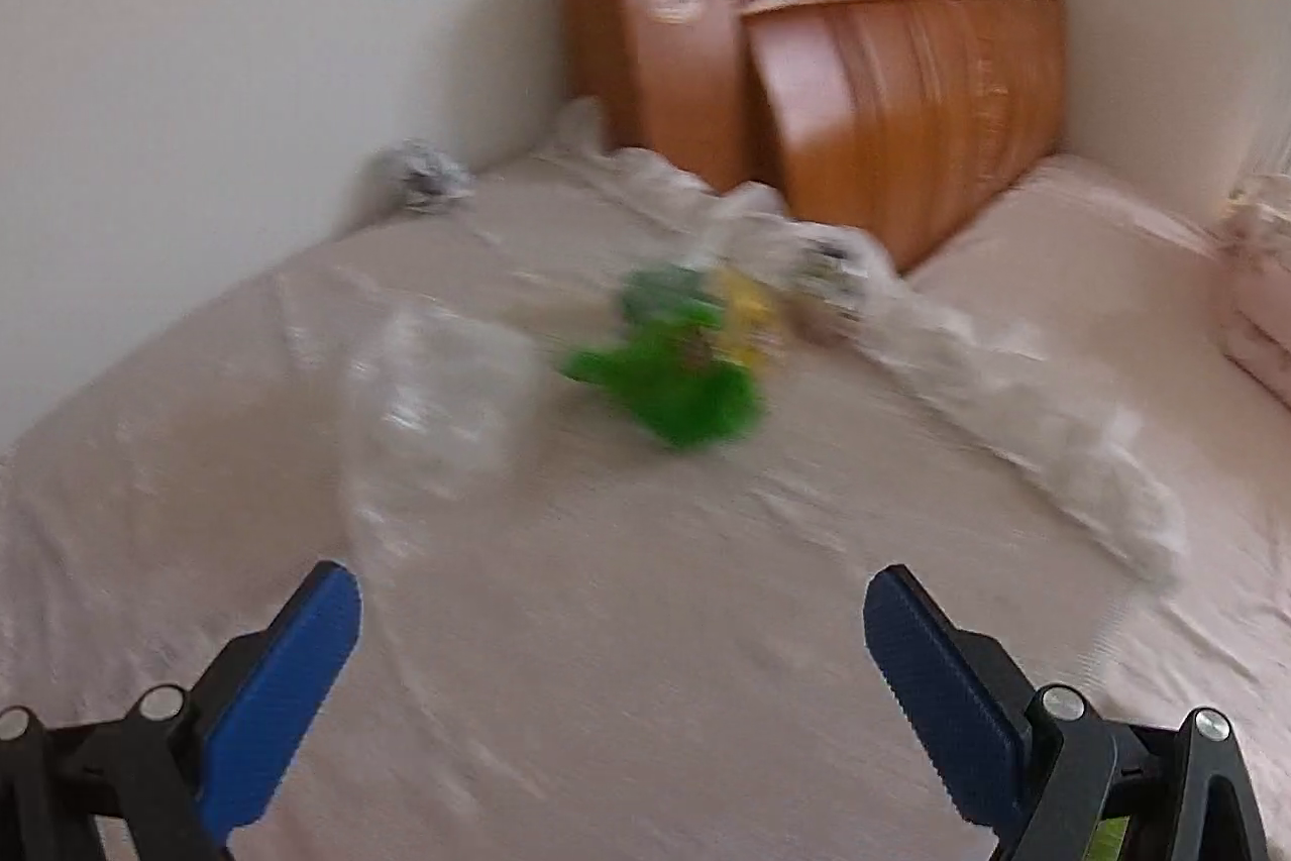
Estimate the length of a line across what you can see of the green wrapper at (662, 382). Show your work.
Actual size: about 6.4 cm
Opposite edges: (638, 326), (691, 450)
Apparent size = sqrt((691 - 638)^2 + (450 - 326)^2) = 135 px
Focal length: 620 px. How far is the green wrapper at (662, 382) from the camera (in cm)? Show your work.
Depth = focal length * actual size / apparent size = 620 * 6.4 / 135 = 29.4 cm
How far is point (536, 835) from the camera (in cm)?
19.0
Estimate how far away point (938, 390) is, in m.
0.316
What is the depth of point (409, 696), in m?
0.230
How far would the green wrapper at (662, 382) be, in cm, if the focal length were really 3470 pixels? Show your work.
Depth = focal length * actual size / apparent size = 3470 * 6.4 / 135 = 164.5 cm
